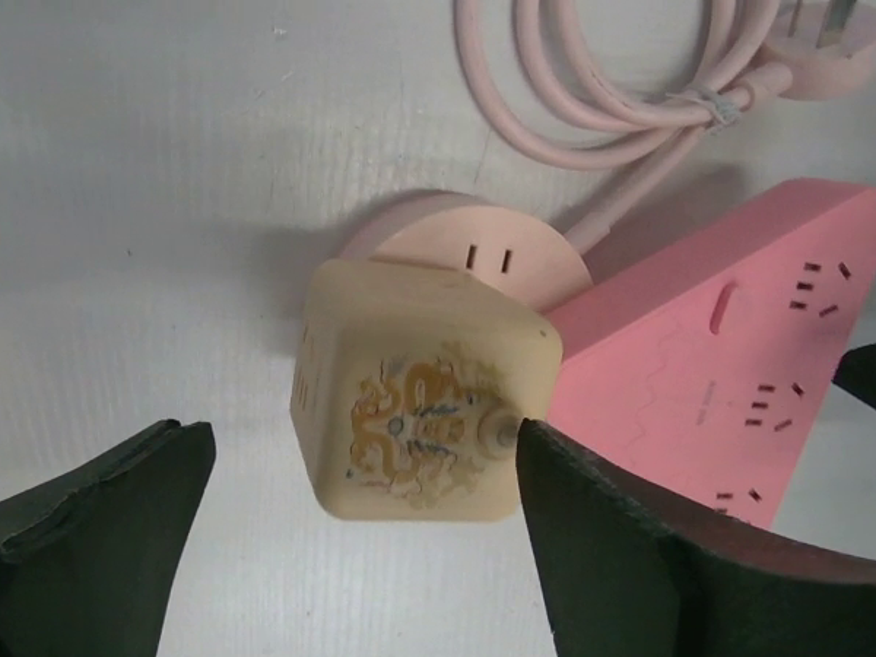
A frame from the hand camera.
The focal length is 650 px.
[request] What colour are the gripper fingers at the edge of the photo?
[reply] The gripper fingers are black.
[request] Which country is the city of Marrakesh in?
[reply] Morocco
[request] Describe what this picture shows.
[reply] A cream cube with a printed design sits on a pale surface beside pink electrical sockets and a coiled cable, with dark gripper fingers at the edges of the view.
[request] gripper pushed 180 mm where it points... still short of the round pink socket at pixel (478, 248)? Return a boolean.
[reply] false
